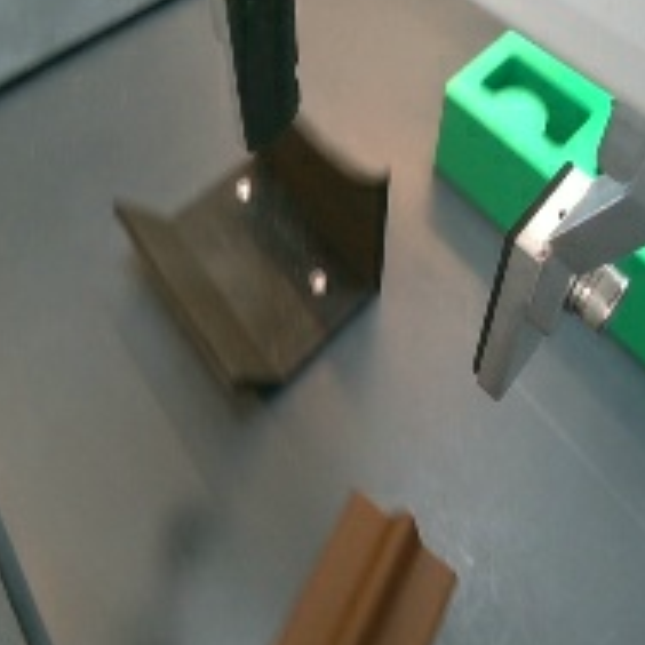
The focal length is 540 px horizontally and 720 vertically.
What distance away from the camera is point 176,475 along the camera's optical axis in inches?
11.09

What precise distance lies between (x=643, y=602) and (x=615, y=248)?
21.0 cm

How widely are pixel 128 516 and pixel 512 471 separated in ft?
0.651

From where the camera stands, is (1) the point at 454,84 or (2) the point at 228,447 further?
(1) the point at 454,84

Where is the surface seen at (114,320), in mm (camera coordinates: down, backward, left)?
(-1, -325, 124)

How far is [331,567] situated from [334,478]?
0.056m

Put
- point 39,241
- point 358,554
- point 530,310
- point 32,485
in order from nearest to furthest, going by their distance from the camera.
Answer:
point 530,310 < point 358,554 < point 32,485 < point 39,241

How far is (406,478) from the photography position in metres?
0.277

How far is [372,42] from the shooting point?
435 mm

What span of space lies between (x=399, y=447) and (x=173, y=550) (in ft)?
0.397

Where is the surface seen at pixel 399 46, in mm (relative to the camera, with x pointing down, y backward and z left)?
(-168, -433, -63)

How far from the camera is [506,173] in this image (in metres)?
0.323

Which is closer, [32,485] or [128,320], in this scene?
[32,485]

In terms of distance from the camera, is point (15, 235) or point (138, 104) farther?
point (138, 104)

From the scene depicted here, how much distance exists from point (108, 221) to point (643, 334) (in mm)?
334

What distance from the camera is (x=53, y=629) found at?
0.825 ft

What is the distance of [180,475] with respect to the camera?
0.282m

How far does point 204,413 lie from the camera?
0.973ft

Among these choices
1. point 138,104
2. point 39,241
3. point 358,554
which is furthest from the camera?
point 138,104

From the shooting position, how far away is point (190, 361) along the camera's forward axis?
311 millimetres

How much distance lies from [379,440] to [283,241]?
11.4cm

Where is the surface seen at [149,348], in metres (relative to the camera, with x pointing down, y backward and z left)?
(0.011, -0.316, 0.101)

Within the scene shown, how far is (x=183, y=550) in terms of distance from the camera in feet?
0.869
